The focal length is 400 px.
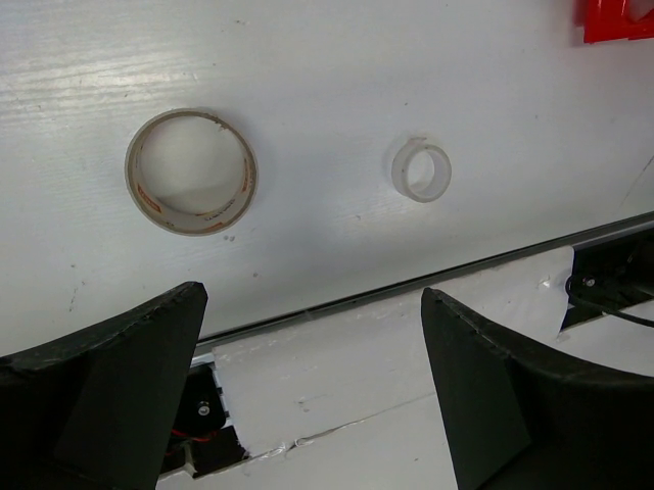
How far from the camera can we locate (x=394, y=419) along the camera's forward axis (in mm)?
467

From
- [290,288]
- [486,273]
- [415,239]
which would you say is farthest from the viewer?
[486,273]

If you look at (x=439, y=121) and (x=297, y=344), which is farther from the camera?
(x=297, y=344)

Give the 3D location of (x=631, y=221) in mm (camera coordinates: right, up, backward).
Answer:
(363, 33, -474)

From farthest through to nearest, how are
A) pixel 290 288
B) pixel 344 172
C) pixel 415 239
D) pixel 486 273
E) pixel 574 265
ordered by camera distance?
pixel 574 265 → pixel 486 273 → pixel 415 239 → pixel 290 288 → pixel 344 172

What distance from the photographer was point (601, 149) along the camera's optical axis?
42.4cm

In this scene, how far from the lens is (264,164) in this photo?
32.0cm

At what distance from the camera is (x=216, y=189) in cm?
31.5

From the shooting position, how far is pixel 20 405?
0.203 ft

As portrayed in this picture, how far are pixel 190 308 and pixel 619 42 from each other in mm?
468

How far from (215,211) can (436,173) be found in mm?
197

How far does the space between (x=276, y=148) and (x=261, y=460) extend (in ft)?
1.06

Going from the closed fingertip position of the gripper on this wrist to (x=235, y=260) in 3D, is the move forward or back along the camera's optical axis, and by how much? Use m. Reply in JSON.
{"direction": "forward", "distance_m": 0.191}

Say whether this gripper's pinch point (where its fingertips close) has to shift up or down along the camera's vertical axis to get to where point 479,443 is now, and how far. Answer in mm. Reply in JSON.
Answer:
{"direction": "down", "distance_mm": 28}

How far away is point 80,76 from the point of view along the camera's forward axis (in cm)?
26.3

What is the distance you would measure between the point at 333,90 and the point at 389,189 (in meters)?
0.10

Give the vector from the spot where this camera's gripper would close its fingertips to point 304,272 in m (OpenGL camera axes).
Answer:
(-0.015, -0.004, -0.214)

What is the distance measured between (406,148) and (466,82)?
0.08 metres

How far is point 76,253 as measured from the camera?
0.30 metres

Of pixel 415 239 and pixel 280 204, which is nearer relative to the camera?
pixel 280 204

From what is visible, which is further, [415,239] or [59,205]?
[415,239]

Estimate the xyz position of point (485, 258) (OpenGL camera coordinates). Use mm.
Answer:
(169, -11, -426)

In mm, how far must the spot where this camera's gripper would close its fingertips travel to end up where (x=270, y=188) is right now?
195

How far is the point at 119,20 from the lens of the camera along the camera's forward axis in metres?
0.26

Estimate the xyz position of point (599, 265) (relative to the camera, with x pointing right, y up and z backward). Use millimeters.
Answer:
(320, -20, -467)

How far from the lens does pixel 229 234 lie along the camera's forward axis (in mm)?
331
